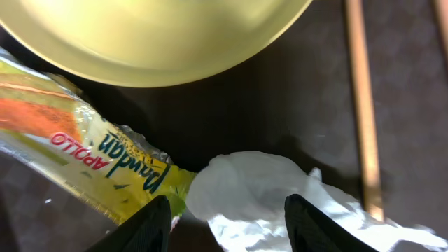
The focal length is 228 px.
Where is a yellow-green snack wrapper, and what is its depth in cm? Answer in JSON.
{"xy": [105, 157], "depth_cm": 12.1}
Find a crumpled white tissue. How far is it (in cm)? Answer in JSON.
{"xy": [252, 189], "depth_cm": 10.2}
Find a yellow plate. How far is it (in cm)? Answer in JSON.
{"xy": [155, 35], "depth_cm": 12.2}
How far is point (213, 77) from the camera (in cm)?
12.5
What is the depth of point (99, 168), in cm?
11.9
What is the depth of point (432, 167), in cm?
12.3
